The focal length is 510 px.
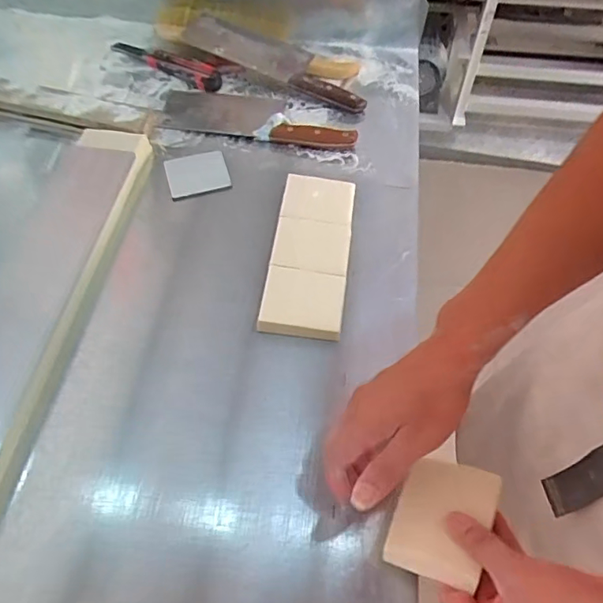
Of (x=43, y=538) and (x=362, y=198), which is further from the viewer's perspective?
(x=362, y=198)

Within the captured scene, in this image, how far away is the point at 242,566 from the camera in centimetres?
46.2

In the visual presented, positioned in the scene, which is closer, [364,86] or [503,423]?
[503,423]

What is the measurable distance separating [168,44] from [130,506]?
0.72m

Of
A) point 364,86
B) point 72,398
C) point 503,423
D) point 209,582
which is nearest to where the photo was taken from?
point 209,582

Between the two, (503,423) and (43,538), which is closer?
(43,538)

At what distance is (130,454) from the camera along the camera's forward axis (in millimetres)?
498

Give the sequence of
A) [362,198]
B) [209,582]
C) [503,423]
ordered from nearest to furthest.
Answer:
1. [209,582]
2. [503,423]
3. [362,198]

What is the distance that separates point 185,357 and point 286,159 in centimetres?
34.6

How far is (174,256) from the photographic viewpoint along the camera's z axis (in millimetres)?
637

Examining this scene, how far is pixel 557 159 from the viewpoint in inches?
85.53

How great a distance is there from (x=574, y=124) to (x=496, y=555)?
231.4cm

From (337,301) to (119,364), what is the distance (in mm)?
251

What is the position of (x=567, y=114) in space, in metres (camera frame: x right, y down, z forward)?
(1.128, -0.793, 2.161)

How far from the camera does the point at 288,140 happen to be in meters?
0.76

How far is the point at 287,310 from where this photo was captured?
567 mm

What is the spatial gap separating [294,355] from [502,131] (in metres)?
2.00

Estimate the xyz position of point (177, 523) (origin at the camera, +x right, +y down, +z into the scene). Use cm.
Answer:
(-11.4, 20.4, 46.6)

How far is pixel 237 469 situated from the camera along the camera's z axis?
0.49 meters

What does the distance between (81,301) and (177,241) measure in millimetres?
138

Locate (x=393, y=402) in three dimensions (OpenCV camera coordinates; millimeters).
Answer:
(72, 80, 401)

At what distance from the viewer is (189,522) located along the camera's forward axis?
467 mm

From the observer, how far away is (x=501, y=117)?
84.09 inches
